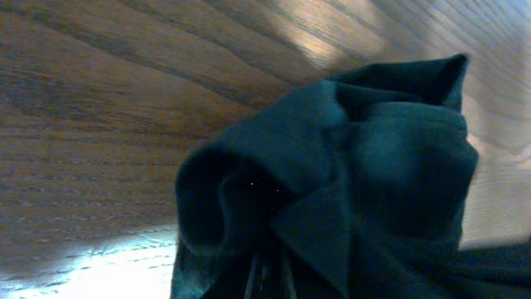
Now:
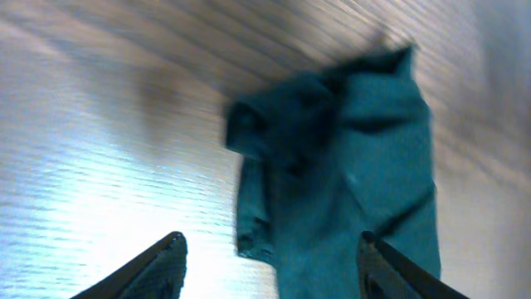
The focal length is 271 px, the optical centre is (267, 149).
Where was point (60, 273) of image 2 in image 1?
out of view
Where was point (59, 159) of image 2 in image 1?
out of view
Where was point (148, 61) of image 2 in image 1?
out of view
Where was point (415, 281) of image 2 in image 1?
on the gripper
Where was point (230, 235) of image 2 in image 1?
out of view
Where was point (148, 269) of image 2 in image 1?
on the gripper
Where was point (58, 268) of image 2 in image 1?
out of view
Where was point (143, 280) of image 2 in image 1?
on the gripper
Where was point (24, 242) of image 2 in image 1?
out of view
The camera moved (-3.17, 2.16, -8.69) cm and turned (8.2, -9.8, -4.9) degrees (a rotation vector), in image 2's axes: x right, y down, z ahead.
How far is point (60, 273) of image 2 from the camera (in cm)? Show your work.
In image 1: out of view, so can't triangulate
Depth by eye ≈ 14.3 cm
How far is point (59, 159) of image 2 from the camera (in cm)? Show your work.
In image 1: out of view, so can't triangulate
Depth by eye ≈ 13.7 cm
